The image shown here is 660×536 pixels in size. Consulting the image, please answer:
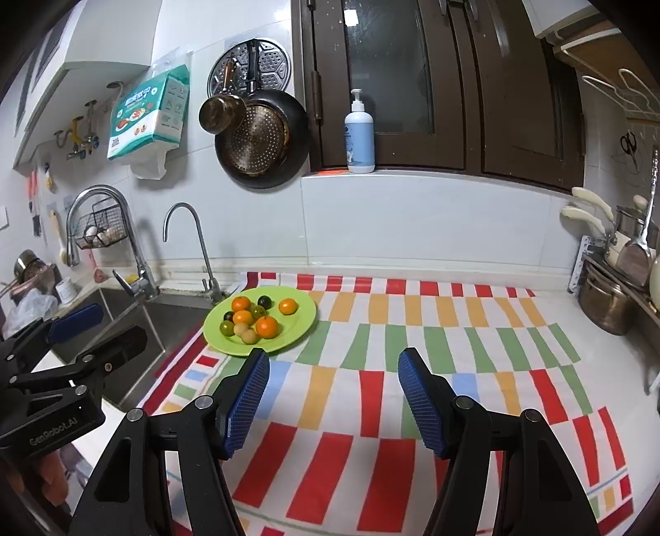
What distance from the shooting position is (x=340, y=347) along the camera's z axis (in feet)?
1.340

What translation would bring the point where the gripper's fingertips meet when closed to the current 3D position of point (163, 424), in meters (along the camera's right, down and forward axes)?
(-0.058, 0.010, -0.069)

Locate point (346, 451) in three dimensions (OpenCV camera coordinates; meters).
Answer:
(0.014, 0.191, 0.244)

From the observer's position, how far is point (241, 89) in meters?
0.403

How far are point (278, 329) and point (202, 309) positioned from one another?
0.264m

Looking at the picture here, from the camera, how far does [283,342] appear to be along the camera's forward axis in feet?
1.313

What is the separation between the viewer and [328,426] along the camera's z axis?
0.907 feet

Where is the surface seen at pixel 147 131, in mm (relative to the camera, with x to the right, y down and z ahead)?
(-417, -340, 376)

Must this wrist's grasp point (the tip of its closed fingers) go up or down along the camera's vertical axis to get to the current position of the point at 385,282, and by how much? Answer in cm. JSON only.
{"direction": "up", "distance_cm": 3.9}

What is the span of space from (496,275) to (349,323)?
37.3 cm

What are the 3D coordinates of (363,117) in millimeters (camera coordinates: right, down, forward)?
(59, -337, 434)

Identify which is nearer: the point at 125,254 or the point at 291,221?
the point at 291,221

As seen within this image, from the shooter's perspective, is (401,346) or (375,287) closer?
(401,346)

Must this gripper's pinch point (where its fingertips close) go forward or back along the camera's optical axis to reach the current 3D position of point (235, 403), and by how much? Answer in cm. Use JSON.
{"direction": "back", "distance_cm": 5.7}

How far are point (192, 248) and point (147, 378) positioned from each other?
1.370 ft

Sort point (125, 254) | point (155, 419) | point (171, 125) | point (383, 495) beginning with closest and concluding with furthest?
1. point (155, 419)
2. point (383, 495)
3. point (171, 125)
4. point (125, 254)

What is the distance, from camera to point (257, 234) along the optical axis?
0.595 metres

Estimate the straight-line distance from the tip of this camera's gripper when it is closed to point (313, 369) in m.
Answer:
0.256

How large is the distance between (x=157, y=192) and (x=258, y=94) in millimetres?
422

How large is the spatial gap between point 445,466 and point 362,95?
0.691 metres

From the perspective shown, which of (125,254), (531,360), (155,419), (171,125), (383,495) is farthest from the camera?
(125,254)

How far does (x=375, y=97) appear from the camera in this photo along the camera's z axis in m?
0.467

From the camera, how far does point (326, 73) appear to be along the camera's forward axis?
0.440m

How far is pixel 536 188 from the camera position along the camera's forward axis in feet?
1.409

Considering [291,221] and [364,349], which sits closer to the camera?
[364,349]

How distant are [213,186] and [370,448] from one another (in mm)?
628

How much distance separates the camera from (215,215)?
0.587 m
